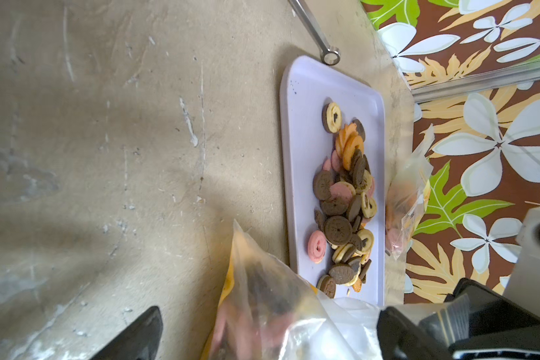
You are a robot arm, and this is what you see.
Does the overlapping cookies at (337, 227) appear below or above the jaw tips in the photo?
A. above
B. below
A
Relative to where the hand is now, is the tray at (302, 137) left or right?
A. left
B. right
B
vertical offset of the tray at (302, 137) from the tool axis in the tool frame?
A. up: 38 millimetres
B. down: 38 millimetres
A
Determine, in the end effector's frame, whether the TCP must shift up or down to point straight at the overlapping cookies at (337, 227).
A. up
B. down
B
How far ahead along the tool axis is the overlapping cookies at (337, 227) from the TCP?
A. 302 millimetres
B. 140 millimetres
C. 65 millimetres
B
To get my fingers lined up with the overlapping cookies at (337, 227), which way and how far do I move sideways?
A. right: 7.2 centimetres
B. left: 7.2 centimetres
A
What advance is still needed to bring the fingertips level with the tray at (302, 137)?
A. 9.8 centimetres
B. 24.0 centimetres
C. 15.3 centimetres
C
